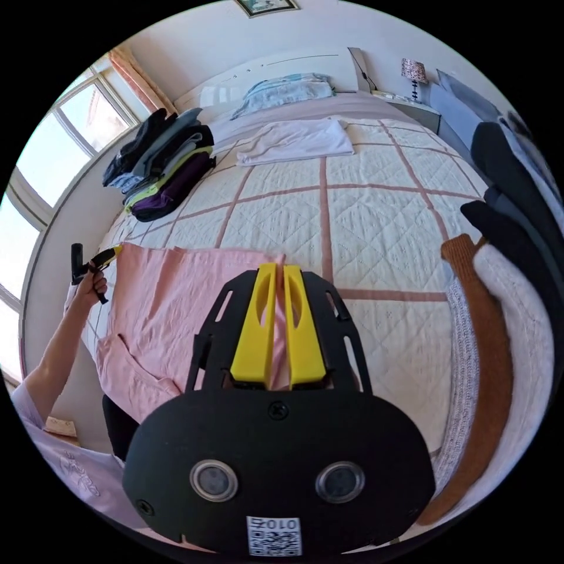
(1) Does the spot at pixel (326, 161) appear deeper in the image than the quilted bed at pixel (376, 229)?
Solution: yep
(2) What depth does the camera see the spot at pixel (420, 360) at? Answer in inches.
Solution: I'd estimate 4.9 inches.
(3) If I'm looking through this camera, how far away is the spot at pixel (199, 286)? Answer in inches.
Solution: The spot at pixel (199, 286) sits about 9.4 inches away.
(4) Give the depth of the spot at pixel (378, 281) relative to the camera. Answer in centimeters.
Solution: It's about 16.8 centimeters away.
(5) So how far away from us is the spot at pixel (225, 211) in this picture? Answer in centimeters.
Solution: Depth: 29.4 centimeters.
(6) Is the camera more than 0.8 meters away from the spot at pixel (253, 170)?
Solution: nope
